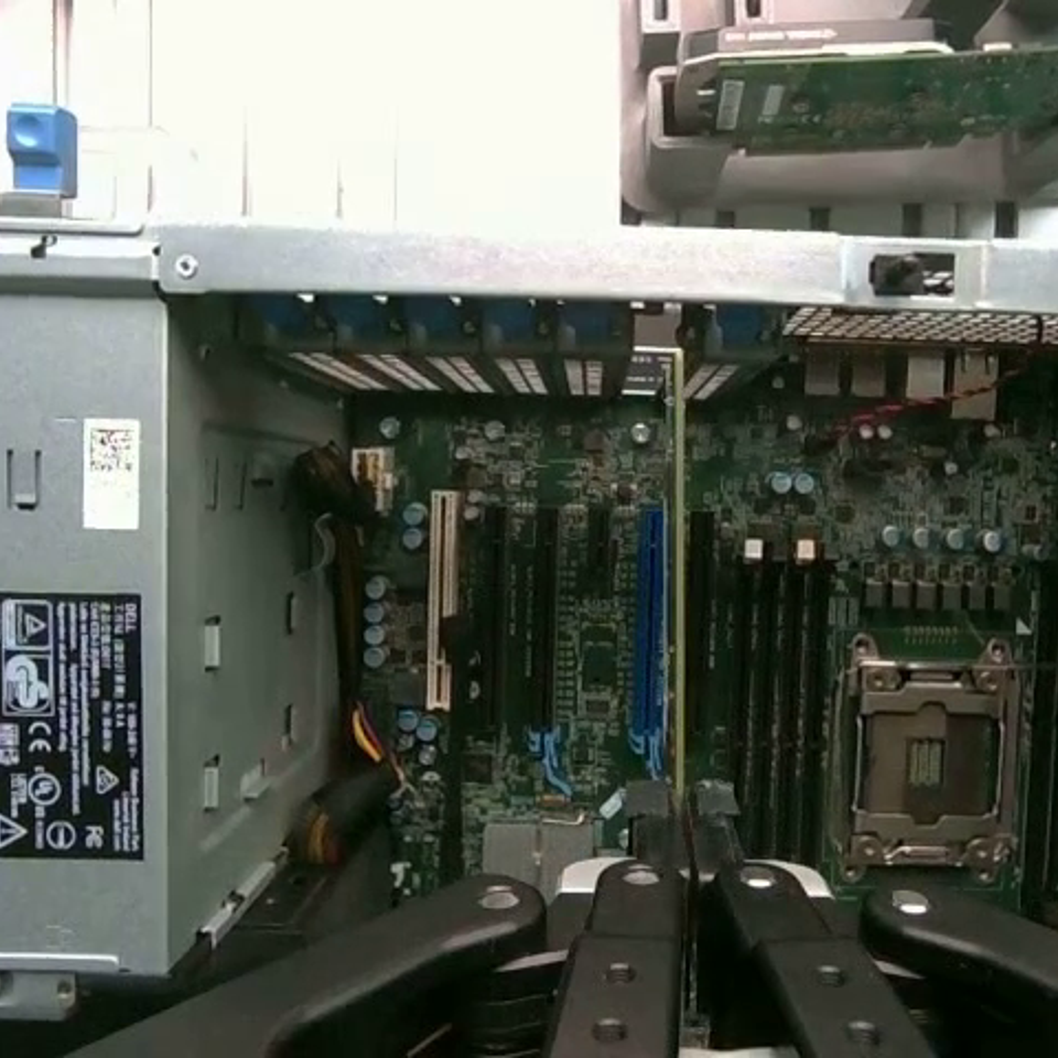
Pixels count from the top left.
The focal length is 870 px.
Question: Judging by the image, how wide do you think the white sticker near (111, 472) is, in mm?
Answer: 13 millimeters

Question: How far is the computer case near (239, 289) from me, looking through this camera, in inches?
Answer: 7.7 inches

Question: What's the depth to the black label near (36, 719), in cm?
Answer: 20.4 centimeters

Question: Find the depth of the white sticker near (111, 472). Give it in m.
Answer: 0.202 meters

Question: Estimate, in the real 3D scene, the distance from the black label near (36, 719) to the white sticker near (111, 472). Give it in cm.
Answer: 6.2 centimeters

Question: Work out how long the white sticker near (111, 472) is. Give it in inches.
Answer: 1.0 inches

